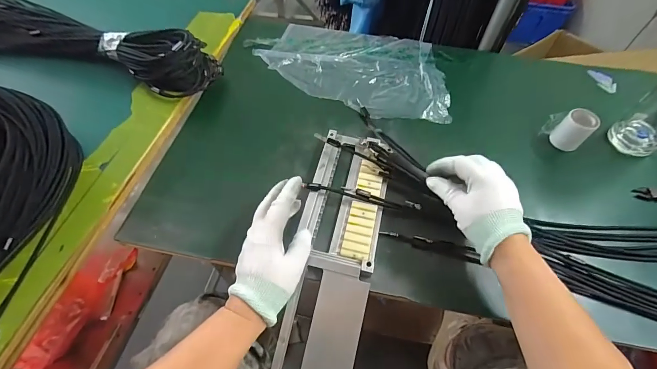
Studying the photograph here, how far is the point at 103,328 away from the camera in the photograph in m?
0.651

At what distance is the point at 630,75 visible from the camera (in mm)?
565

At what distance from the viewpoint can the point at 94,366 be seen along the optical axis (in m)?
0.618

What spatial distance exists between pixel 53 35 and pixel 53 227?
1.239 ft

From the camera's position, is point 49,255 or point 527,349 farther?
point 49,255

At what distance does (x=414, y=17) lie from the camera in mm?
796

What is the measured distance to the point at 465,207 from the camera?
353 millimetres

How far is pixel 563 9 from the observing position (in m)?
1.718

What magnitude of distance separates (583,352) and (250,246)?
31.5 centimetres

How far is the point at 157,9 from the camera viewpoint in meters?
0.835

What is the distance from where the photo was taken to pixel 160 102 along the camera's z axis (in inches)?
19.93

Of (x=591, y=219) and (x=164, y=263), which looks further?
(x=164, y=263)

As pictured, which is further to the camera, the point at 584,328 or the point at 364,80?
the point at 364,80

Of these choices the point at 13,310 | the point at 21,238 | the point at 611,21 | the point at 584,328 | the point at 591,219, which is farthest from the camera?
the point at 611,21

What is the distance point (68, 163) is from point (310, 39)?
17.49 inches

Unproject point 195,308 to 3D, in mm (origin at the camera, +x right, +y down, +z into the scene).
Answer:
(-147, 137, 361)

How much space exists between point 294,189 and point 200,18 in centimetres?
46.1

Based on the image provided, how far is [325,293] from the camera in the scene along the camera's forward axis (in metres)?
0.372

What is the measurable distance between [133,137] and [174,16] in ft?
1.841

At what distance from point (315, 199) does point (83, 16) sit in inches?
28.85

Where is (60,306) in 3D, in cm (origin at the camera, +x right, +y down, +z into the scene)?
(-47.5, 21.6, 58.0)

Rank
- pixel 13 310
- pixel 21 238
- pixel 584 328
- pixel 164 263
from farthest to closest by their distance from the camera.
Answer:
1. pixel 164 263
2. pixel 21 238
3. pixel 13 310
4. pixel 584 328

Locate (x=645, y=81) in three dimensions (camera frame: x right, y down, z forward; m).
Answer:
(0.529, -0.171, 0.545)
